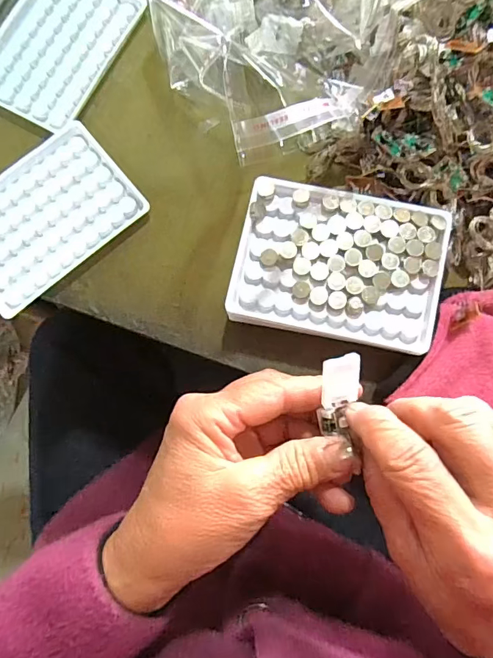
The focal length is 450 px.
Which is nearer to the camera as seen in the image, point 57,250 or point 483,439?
point 483,439

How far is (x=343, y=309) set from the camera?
282 millimetres

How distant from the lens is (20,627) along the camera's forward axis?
204mm

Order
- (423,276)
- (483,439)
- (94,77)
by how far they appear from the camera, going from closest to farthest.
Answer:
(483,439), (423,276), (94,77)

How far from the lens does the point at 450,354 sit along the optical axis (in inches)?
11.29

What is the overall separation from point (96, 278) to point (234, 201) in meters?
0.115

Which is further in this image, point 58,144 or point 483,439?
point 58,144

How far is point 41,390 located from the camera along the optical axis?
1.504ft

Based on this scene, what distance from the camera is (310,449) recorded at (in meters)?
0.222

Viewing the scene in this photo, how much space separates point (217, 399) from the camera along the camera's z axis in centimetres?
22.1

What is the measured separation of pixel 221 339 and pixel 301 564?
0.171 metres

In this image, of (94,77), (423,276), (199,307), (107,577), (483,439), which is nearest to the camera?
(483,439)

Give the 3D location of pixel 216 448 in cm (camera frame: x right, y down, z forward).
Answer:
(-1.4, 5.8, 21.5)

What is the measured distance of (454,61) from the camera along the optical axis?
281 mm

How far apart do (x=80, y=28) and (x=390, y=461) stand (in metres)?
0.388

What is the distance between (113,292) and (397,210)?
0.201 meters

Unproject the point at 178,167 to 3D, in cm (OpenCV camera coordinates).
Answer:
(-5.1, -12.0, 33.7)

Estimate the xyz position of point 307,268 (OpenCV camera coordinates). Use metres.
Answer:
(0.039, -0.038, 0.287)

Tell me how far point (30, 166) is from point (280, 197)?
19.2 cm

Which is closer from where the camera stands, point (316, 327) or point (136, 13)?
point (316, 327)

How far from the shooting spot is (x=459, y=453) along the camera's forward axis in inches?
7.19

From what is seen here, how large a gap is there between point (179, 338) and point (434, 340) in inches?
6.70

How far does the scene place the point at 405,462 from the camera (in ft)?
0.602
